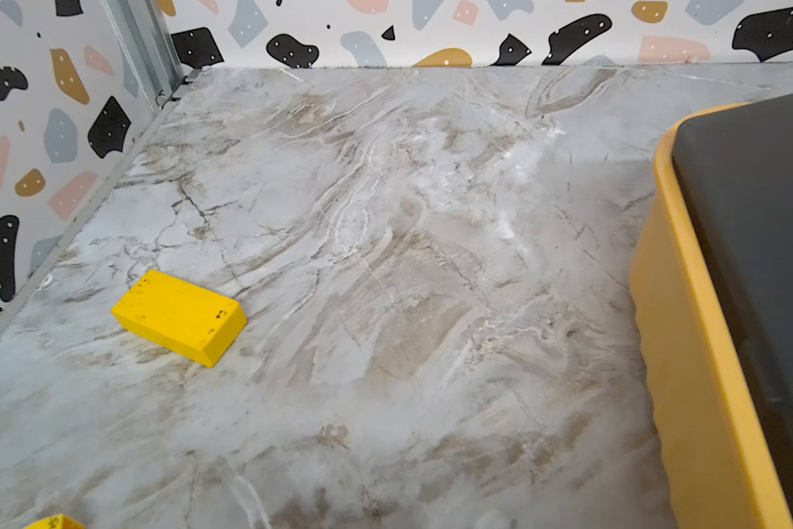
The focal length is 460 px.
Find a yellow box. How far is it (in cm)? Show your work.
Location: (193, 320)
Edges: (165, 347), (193, 284)
Span in the image = sqrt((193 - 165)^2 + (347 - 284)^2) = 69 px
Real span: about 3.2 cm
Distance = focal length * real span / span in the image = 460 * 3.2 / 69 = 21.3 cm
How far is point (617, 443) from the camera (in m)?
0.178
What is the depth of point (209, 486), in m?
0.184
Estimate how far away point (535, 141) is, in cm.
31.1
